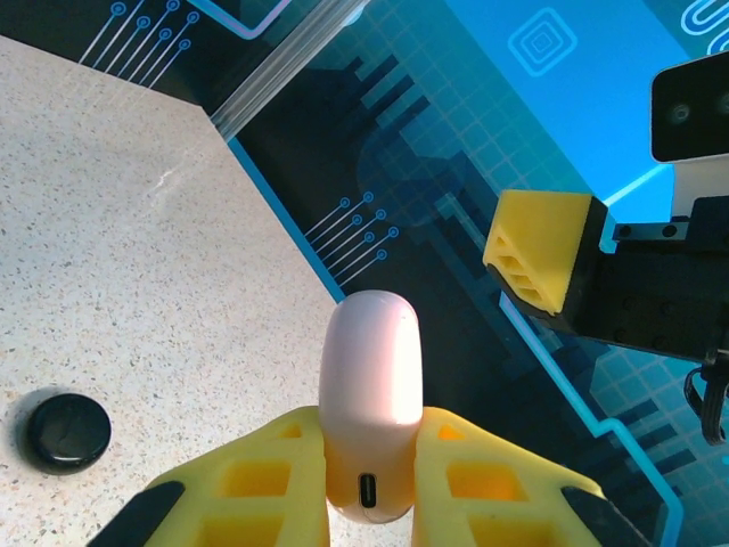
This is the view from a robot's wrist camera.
Prompt: Give me the depth of the black case at pixel (70, 431).
Response: 26.4 cm or so.

Prompt: Less than 58 cm from the camera: is that where pixel (51, 196) is? Yes or no?
Response: Yes.

Prompt: Where along the depth axis is pixel (295, 127), counting from the camera?
Response: I'd say 77.9 cm.

